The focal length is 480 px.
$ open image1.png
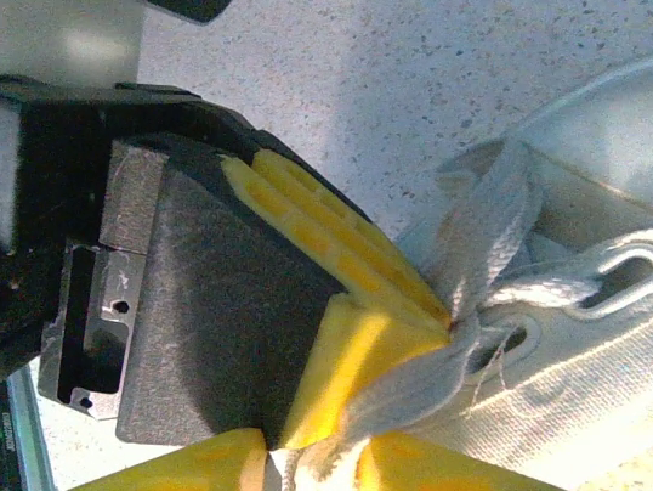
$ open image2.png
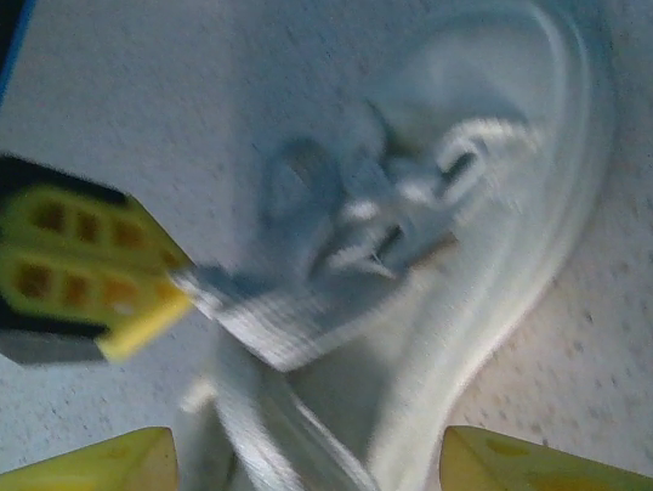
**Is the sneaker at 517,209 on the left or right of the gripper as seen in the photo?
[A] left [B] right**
[B]

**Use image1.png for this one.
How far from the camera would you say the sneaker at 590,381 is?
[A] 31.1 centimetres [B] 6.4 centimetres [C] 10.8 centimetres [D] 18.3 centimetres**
[C]

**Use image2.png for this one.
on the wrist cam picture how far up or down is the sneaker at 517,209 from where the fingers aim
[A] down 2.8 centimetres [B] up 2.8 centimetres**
[B]

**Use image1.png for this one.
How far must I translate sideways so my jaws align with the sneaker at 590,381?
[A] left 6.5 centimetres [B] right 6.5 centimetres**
[B]

